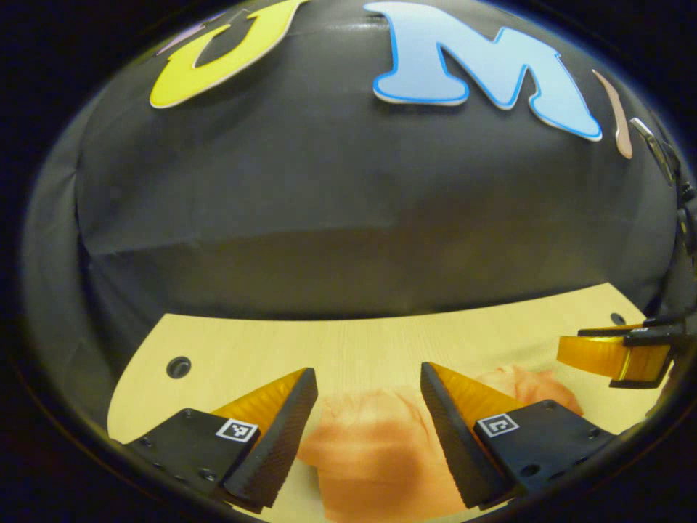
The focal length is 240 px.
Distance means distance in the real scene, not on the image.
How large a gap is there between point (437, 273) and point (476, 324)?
0.455 ft

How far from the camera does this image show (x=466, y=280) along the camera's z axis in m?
0.36

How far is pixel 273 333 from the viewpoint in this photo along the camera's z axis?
37.9cm

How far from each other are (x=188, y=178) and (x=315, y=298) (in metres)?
0.32

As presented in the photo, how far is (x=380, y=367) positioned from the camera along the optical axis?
0.998 ft

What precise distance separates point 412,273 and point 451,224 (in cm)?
10.8

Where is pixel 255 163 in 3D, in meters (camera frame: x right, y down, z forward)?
(-0.131, -0.154, 0.280)

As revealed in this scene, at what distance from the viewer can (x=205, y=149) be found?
0.878 feet

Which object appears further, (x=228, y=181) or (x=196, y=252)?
(x=196, y=252)

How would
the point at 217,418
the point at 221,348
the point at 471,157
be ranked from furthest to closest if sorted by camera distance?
the point at 221,348 > the point at 471,157 > the point at 217,418

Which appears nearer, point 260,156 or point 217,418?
point 217,418

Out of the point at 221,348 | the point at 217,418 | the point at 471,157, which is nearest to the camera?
the point at 217,418

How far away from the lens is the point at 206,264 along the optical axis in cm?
35.5

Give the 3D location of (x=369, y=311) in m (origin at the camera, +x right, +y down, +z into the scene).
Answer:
(0.036, 0.102, 0.401)

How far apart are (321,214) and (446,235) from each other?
18.5cm

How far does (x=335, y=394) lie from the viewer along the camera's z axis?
263 millimetres

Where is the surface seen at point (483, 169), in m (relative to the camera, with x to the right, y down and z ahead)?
(0.189, -0.152, 0.267)

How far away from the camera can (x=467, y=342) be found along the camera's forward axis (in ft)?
1.07

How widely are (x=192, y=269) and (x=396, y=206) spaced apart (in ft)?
1.22

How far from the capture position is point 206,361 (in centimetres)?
30.7

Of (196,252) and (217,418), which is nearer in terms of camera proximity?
(217,418)

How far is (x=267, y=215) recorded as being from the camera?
1.022 ft

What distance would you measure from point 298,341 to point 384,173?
0.32m
